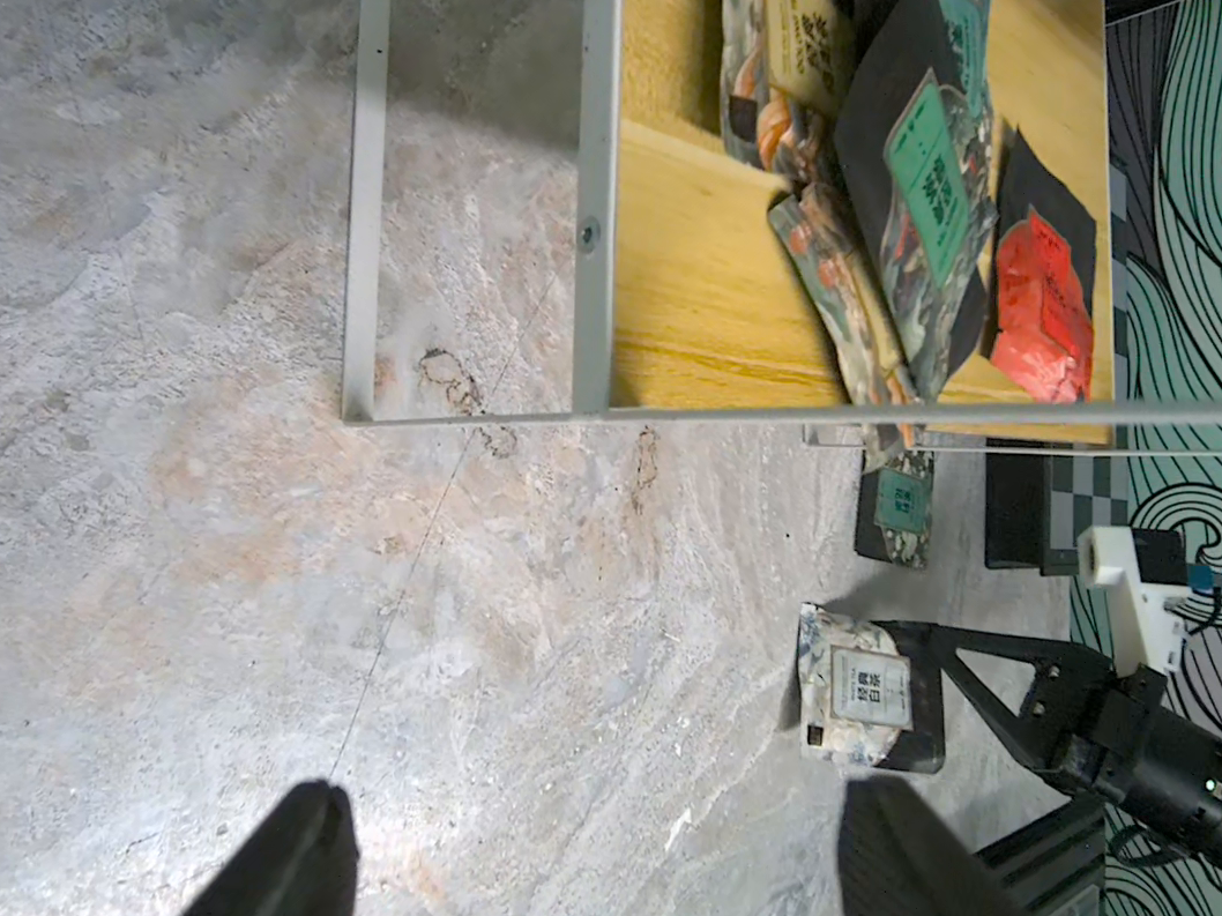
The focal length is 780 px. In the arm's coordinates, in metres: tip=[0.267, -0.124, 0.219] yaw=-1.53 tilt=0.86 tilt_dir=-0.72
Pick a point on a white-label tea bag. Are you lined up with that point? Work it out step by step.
White-label tea bag: at (864, 692)
Spot straight below the gripper: (203, 594)
Gap right in the image ~ 0.352 m
Gap up in the image ~ -0.082 m
Image right, in the arm's axes = (cos(yaw), sin(yaw)) = (cos(-1.53), sin(-1.53)) = (0.041, -0.999)
Image up, in the arm's axes = (-sin(yaw), cos(yaw)) = (0.999, 0.041)
Move = gap right * image right + gap up * image up = 0.352 * (0.041, -0.999) + (-0.082) * (0.999, 0.041) = (-0.067, -0.355) m
New position = tip + move = (0.267, -0.124) + (-0.067, -0.355) = (0.200, -0.479) m
Length of the move = sqrt((-0.067)**2 + (-0.355)**2) = 0.361 m
Lined up (within 0.02 m)? 0.361 >= 0.02, so no
